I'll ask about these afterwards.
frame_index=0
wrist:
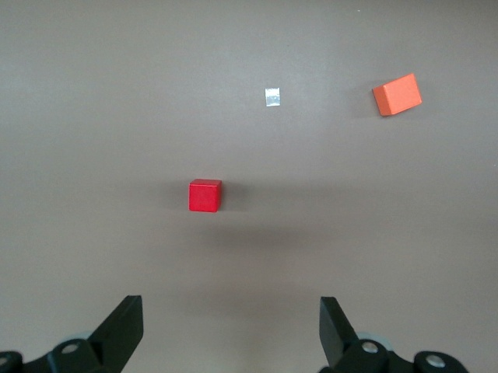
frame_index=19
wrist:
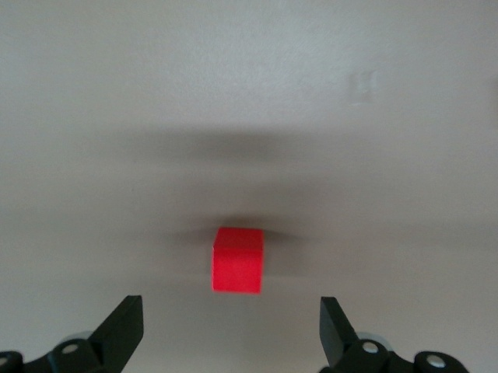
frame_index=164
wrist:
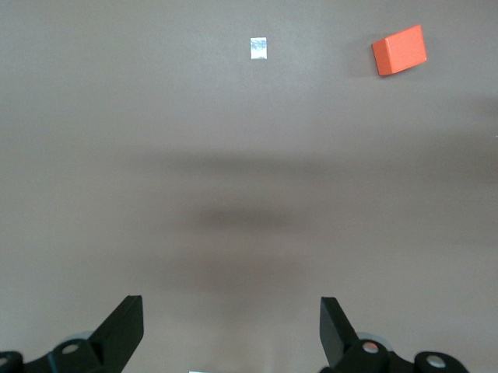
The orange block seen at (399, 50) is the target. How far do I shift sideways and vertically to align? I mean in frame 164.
0.213 metres to the right, 0.231 metres up
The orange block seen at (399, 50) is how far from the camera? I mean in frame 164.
About 0.410 metres
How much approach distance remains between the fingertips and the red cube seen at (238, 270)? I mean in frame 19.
About 0.119 metres
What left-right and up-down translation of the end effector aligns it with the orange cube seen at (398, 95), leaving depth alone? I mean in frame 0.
0.239 metres to the right, 0.183 metres up
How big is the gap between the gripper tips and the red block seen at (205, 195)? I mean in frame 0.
About 0.355 metres
